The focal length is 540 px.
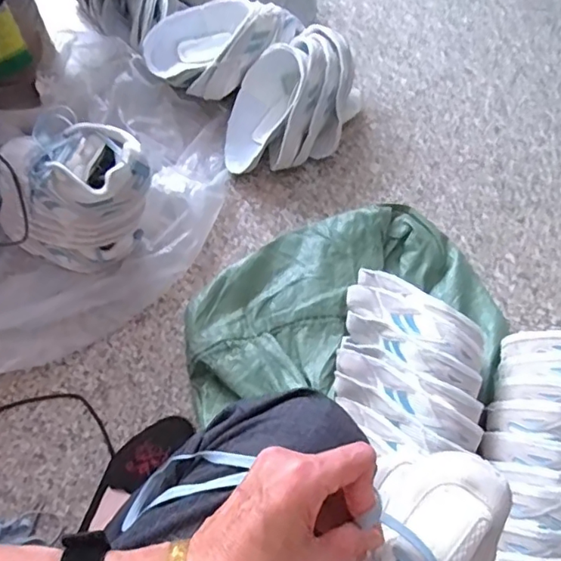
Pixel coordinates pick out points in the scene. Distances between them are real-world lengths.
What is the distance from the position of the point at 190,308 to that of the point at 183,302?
0.148 feet

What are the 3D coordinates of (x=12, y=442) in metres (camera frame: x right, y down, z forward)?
(-0.383, 0.232, 0.765)

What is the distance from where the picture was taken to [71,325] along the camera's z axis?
0.843m

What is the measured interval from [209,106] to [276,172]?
200 millimetres

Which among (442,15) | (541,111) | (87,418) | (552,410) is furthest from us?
(442,15)

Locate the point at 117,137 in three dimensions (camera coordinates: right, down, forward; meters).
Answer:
(-0.226, -0.198, 0.743)

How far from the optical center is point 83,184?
0.705 meters

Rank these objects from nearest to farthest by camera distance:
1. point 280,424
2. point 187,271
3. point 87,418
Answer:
point 280,424
point 87,418
point 187,271

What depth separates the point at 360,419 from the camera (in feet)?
2.348

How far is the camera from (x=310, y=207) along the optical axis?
38.69 inches

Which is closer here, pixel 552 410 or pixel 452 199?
pixel 552 410

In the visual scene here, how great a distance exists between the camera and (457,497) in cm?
35.4

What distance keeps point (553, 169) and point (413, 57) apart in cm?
38.4

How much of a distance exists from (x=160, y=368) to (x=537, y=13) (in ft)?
3.808

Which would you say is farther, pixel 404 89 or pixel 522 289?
pixel 404 89

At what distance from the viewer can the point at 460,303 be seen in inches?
34.82

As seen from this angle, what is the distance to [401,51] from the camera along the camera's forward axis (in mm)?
1177

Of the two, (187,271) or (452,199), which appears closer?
(187,271)

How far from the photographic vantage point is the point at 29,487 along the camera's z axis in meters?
0.739

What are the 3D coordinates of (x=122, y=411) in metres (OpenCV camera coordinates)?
(-0.235, 0.195, 0.795)

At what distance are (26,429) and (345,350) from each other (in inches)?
18.70

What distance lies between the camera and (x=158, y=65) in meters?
1.030

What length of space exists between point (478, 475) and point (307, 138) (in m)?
0.731
